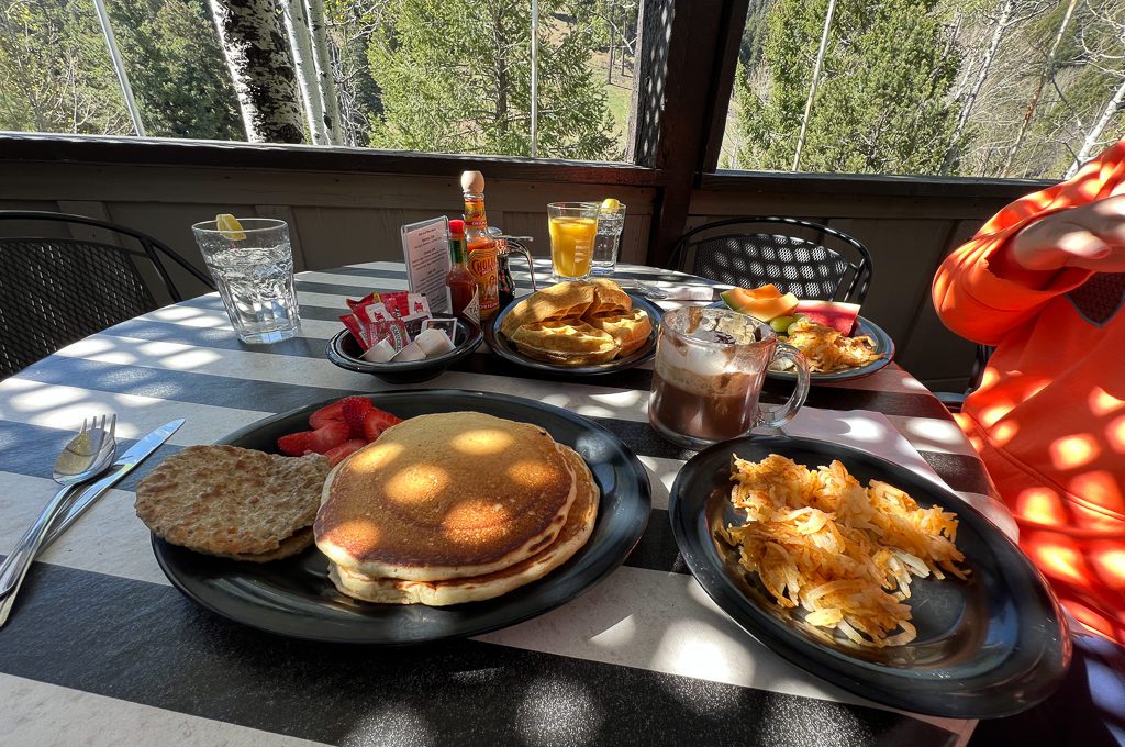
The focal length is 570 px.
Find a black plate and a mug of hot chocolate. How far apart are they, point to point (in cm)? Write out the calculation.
Black plate: at (399, 625), depth ≈ 30.1 cm
Mug of hot chocolate: at (717, 377), depth ≈ 44.6 cm
Difference in the image plane ≈ 24.6 cm
Depth difference = 44.6 − 30.1 = 14.5 cm
Distance = √(difference in the image plane² + depth difference²) = √(24.6² + 14.5²) = 28.6 cm
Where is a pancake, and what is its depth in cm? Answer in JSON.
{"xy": [488, 580], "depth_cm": 32.1}
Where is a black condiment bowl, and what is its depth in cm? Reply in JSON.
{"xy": [403, 369], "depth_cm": 53.4}
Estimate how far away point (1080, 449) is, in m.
0.527
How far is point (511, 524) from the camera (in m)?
0.337
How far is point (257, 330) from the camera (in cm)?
65.0
